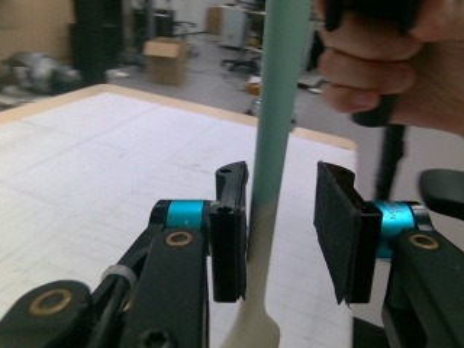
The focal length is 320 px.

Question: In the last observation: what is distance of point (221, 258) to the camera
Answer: About 3.0 in.

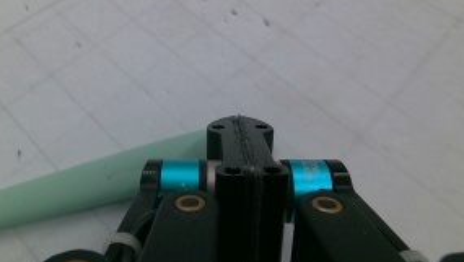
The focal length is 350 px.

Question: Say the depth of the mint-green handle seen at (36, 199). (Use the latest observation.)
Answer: About 4.0 in.

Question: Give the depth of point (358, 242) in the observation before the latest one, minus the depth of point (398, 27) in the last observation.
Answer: -3.2 in.

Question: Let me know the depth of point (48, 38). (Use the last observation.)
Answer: About 5.3 in.

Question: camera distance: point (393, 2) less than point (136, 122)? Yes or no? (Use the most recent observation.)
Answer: No.

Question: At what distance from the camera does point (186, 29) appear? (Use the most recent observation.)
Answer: About 5.6 in.

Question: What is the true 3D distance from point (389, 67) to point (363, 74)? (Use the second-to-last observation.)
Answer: About 0.5 in.

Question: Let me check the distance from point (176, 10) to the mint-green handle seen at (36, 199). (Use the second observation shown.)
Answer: About 3.6 in.

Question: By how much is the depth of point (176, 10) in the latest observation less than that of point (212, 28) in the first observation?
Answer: 180.8 in.

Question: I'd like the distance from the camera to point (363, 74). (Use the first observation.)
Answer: About 6.5 in.

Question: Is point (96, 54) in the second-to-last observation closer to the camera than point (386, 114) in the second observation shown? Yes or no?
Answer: No.

